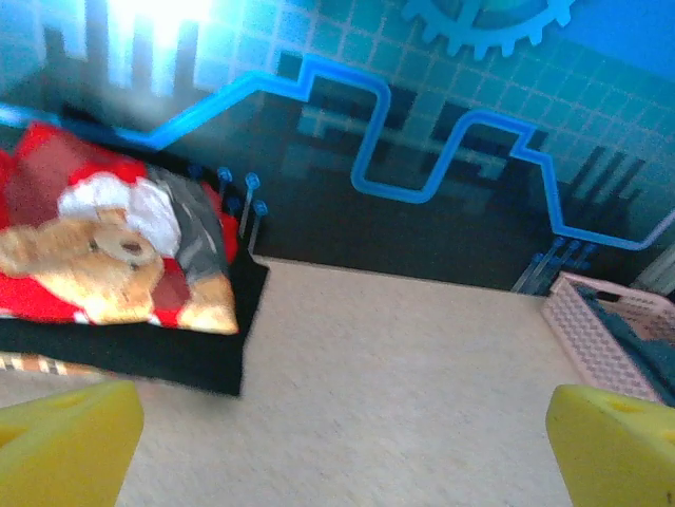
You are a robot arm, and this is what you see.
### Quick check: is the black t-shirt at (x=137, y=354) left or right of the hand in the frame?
Left.

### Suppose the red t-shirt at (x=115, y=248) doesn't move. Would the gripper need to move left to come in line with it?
Yes.

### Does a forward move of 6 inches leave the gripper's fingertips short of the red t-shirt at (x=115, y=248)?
Yes.

